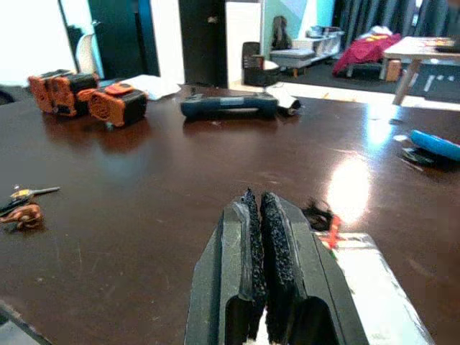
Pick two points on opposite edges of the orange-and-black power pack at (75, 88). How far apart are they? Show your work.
Real size ≈ 8.2 cm
Edge pixels: (74, 74), (77, 114)
Size in pixels = sqrt((77 - 74)^2 + (114 - 74)^2) = 40 px
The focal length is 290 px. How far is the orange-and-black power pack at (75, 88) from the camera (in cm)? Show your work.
Distance from the camera = focal length * real size / size in pixels = 290 * 8.2 / 40 = 59.5 cm
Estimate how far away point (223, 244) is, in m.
0.08
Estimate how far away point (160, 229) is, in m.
0.29
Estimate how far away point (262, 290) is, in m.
0.07
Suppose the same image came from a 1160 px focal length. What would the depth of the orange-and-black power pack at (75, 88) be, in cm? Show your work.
Distance from the camera = focal length * real size / size in pixels = 1160 * 8.2 / 40 = 237.8 cm
